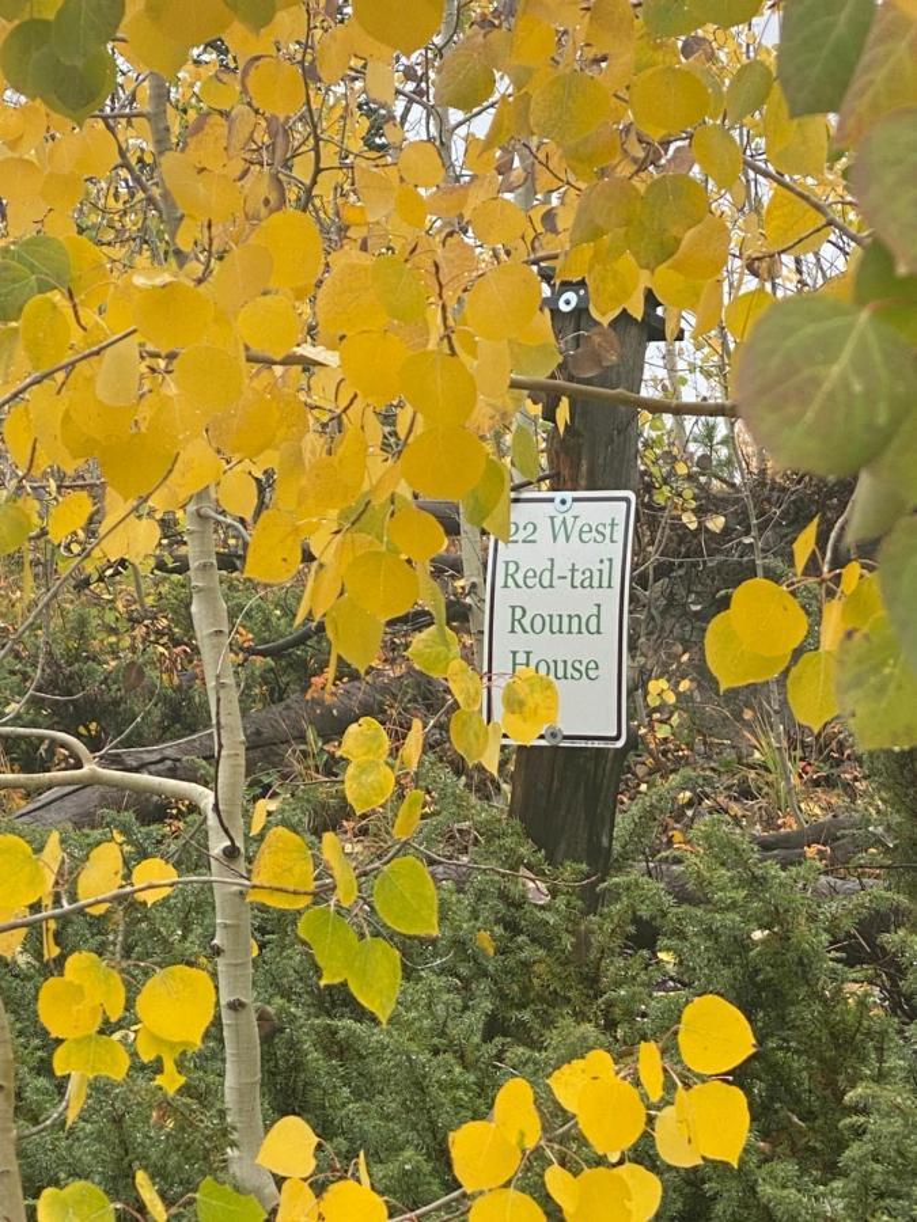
As for the slender tree trunk near <231, 860> and the weathered wooden post, the farther away is the weathered wooden post.
The longest visible dimension of the white sign near <563, 608> is 1.4 feet.
